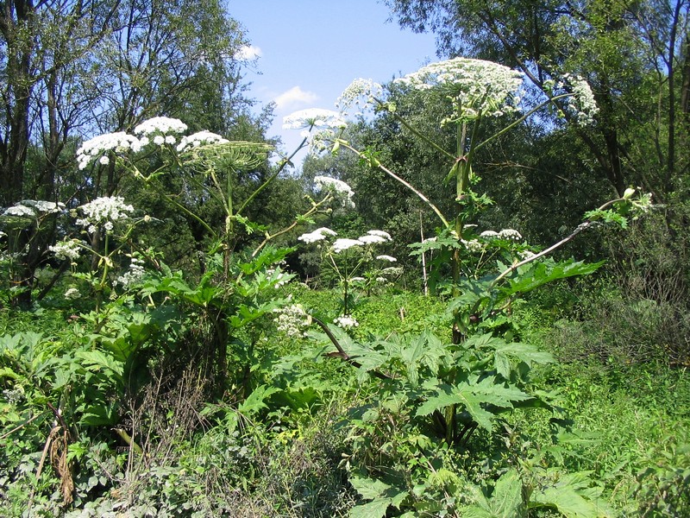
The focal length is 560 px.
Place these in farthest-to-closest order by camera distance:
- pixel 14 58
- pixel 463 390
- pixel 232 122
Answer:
1. pixel 232 122
2. pixel 14 58
3. pixel 463 390

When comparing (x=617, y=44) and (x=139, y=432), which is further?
(x=617, y=44)

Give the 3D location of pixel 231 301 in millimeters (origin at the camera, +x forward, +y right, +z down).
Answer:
(3998, -813, 306)

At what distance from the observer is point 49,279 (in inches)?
532

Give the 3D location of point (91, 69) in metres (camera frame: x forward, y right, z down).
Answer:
(9.66, -4.38, -3.28)

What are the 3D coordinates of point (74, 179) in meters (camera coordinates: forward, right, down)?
(11.25, -5.46, -1.61)

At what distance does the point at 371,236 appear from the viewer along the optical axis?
6.88 metres

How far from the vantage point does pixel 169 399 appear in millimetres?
3928

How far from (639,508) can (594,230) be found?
924 cm

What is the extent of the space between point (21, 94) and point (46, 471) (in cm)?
767

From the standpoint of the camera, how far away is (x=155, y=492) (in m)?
3.36

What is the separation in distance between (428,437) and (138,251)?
2450 millimetres

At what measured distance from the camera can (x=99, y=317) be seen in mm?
4547

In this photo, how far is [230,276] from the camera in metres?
4.16

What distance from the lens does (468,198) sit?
3182 mm

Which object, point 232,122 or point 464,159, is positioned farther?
point 232,122

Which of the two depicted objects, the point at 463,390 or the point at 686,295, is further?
the point at 686,295

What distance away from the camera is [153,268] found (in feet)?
16.5

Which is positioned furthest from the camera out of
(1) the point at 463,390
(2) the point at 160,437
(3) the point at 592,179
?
(3) the point at 592,179

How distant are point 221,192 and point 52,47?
22.4 feet

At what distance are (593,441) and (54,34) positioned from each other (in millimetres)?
9635

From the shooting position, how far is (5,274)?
27.2ft

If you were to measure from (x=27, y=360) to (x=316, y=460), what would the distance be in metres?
2.22
